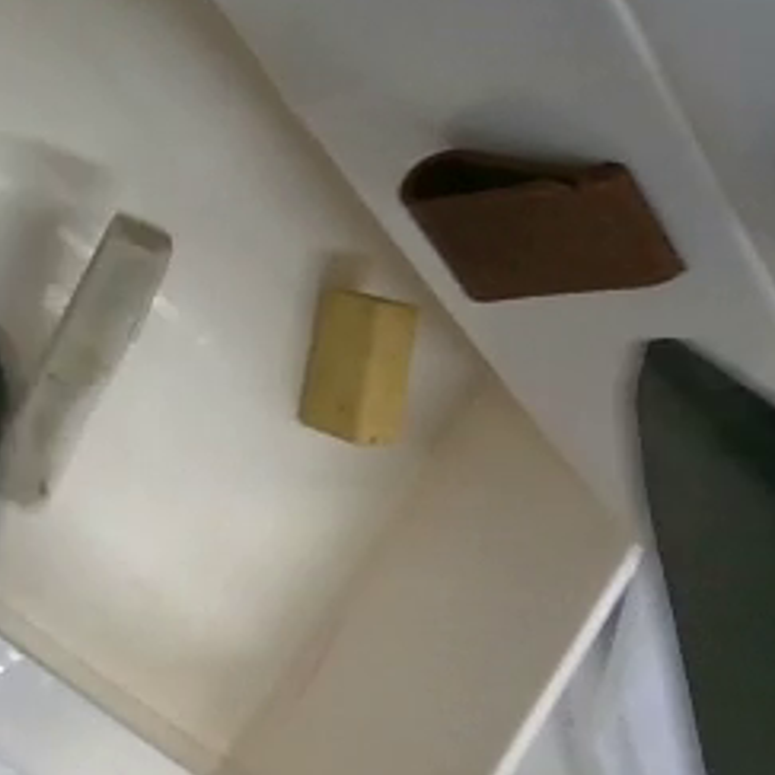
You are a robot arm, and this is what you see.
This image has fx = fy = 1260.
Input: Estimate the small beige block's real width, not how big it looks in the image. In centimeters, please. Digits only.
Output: 2.3
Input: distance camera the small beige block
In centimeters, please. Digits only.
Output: 27.9
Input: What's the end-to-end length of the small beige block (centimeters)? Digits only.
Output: 3.2
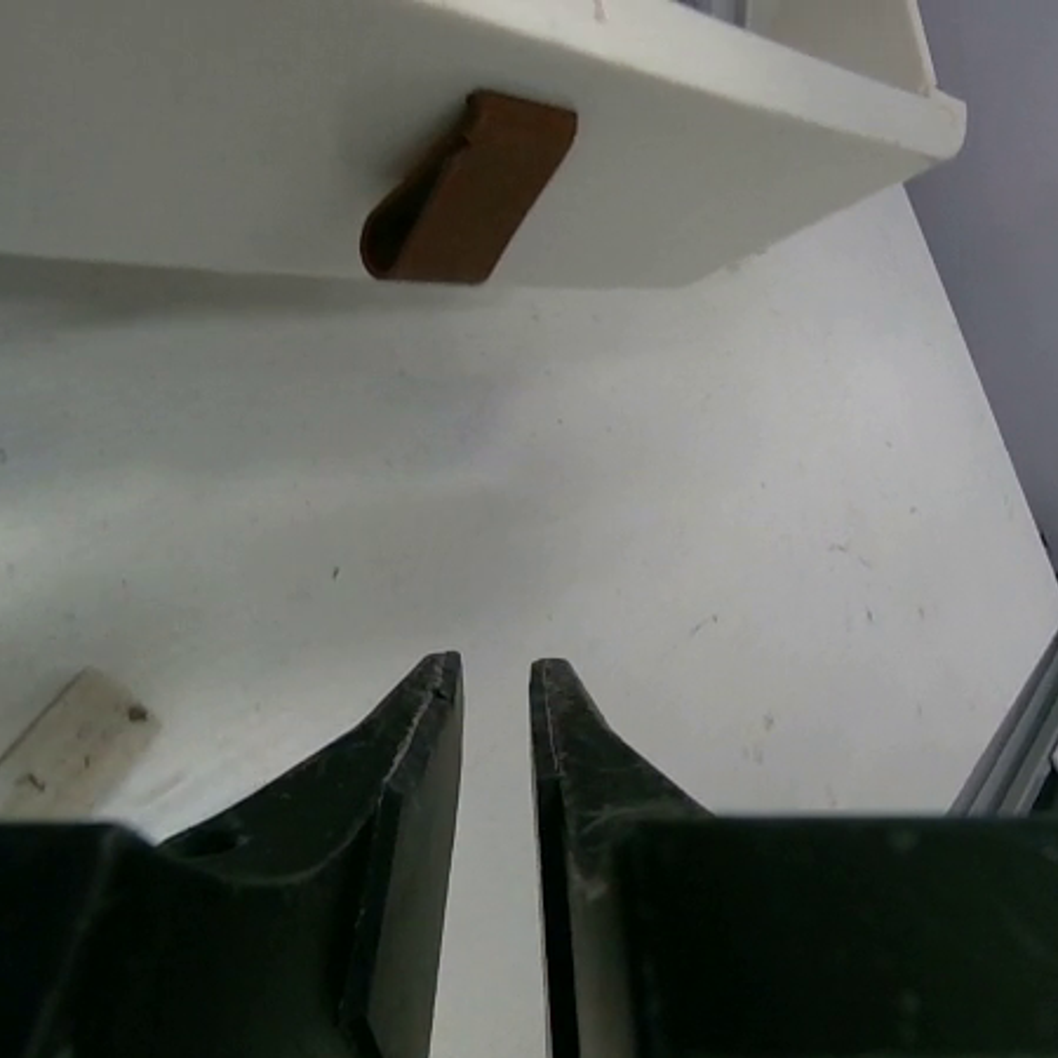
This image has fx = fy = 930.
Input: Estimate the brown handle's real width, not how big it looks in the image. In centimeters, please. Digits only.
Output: 1.9
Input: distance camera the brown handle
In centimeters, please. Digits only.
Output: 14.3
